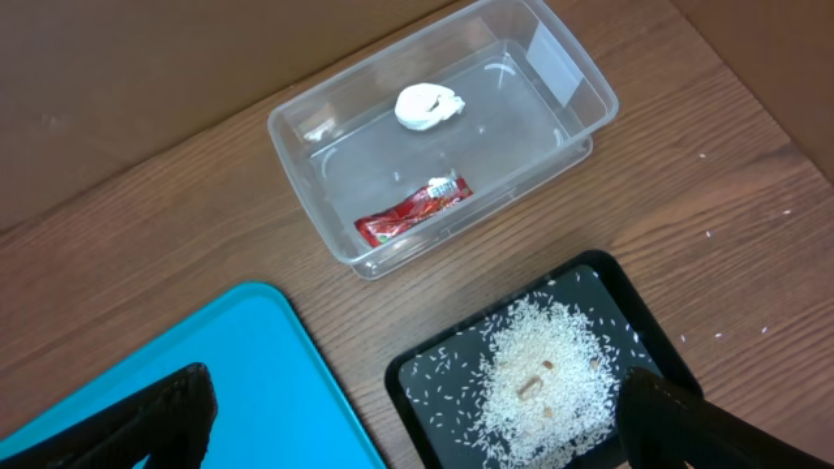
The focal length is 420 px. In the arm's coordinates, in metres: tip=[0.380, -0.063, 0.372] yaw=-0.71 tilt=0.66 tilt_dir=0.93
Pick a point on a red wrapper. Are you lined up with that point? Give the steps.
Red wrapper: pixel (447, 189)
Going straight down, the gripper lands at: (430, 343)
Gap right in the image ≈ 0.020 m
Gap up in the image ≈ 0.174 m
Image right, in the arm's axes = (cos(yaw), sin(yaw)) = (cos(-0.71), sin(-0.71)) = (0.758, -0.652)
Image up, in the arm's axes = (-sin(yaw), cos(yaw)) = (0.652, 0.758)
Move = gap right × image right + gap up × image up = 0.020 × (0.758, -0.652) + 0.174 × (0.652, 0.758) = (0.129, 0.119) m
Target = tip + move = (0.380, -0.063) + (0.129, 0.119) = (0.509, 0.056) m
Length of the move = √(0.129² + 0.119²) = 0.176 m
Lined up (within 0.02 m)? 0.176 ≥ 0.02, so no
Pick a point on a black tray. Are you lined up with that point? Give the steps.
Black tray: pixel (592, 284)
Going straight down, the gripper lands at: (430, 343)
Gap right in the image ≈ 0.181 m
Gap up in the image ≈ 0.066 m
Image right, in the arm's axes = (cos(yaw), sin(yaw)) = (cos(-0.71), sin(-0.71)) = (0.758, -0.652)
Image up, in the arm's axes = (-sin(yaw), cos(yaw)) = (0.652, 0.758)
Move = gap right × image right + gap up × image up = 0.181 × (0.758, -0.652) + 0.066 × (0.652, 0.758) = (0.180, -0.068) m
Target = tip + move = (0.380, -0.063) + (0.180, -0.068) = (0.560, -0.131) m
Length of the move = √(0.180² + (-0.068)²) = 0.192 m
Lined up (within 0.02 m)? 0.192 ≥ 0.02, so no
